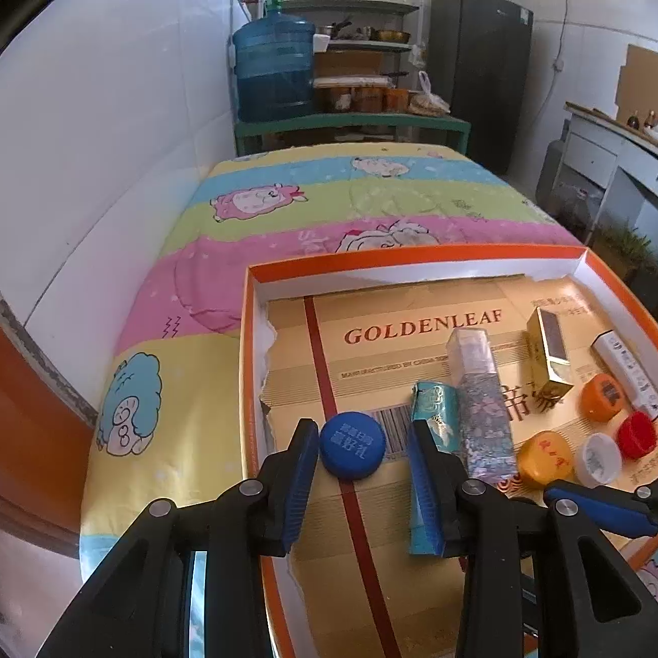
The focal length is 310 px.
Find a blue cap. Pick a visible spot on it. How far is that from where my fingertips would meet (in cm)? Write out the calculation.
Where the fingertips would meet: pixel (364, 428), depth ≈ 13.1 cm
Blue cap: pixel (354, 451), depth ≈ 12.5 cm
Forward = object depth − fingertip depth = 12.5 − 13.1 = -0.6 cm
Right of the fingertips ≈ -0.4 cm
Down from the fingertips ≈ 0.8 cm
Straight-line distance = √(forward² + right² + down²) = √((-0.6)² + (-0.4)² + 0.8²) = 1.1 cm
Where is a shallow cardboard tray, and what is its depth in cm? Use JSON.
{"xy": [422, 263], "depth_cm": 21.2}
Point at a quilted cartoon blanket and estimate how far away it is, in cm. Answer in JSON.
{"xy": [280, 213], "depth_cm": 30.4}
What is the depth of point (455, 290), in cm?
22.1
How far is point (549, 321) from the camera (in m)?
0.174
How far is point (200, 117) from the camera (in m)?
0.401
